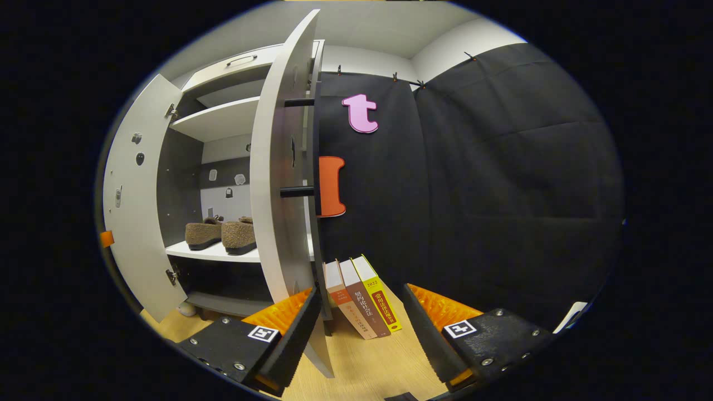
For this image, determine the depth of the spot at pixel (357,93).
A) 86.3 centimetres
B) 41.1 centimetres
A

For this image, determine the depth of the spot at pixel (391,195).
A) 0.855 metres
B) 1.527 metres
A

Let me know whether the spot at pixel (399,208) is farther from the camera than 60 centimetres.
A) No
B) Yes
B

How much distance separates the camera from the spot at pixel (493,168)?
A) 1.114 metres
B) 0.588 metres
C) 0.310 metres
B

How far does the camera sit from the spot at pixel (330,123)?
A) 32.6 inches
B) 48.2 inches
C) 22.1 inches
A

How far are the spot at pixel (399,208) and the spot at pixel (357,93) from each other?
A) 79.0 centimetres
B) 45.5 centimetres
A

